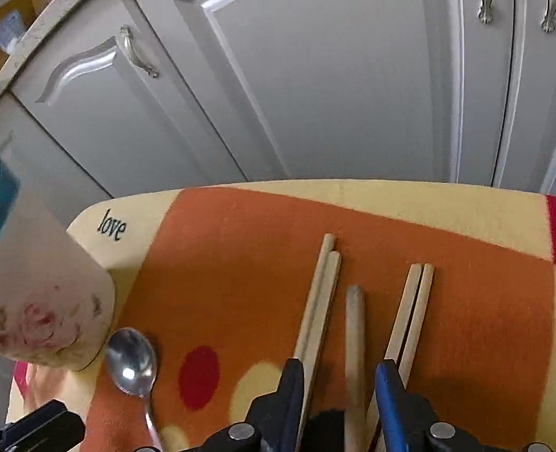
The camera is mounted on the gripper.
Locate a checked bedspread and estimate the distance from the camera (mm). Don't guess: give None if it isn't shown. None
